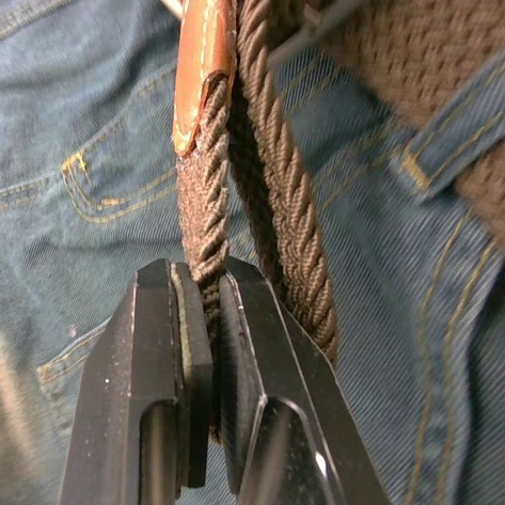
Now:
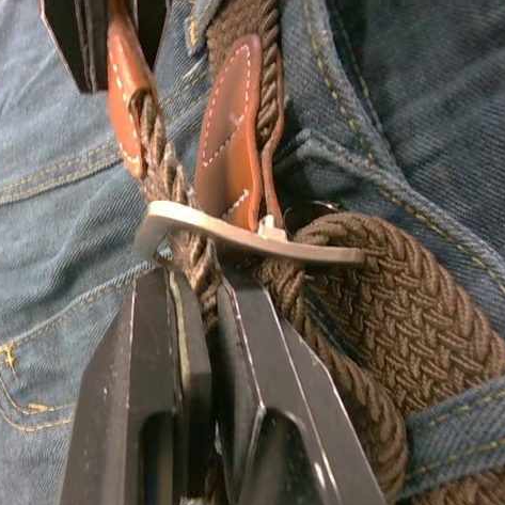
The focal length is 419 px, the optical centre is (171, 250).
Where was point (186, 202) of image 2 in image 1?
moved
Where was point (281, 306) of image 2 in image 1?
on the gripper
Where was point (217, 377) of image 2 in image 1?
on the gripper
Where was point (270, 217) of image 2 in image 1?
moved
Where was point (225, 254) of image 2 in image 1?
moved
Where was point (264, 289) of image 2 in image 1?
on the gripper
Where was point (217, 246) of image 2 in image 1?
moved
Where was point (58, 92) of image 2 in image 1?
out of view
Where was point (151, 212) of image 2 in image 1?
moved
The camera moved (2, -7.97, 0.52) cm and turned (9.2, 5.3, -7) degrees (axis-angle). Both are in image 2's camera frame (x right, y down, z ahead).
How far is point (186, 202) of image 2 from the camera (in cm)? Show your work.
In image 1: it moved, so can't triangulate
Estimated depth ≈ 8.0 cm
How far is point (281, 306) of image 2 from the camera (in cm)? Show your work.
In image 1: it moves with the camera, so can't triangulate
Estimated depth ≈ 7.8 cm
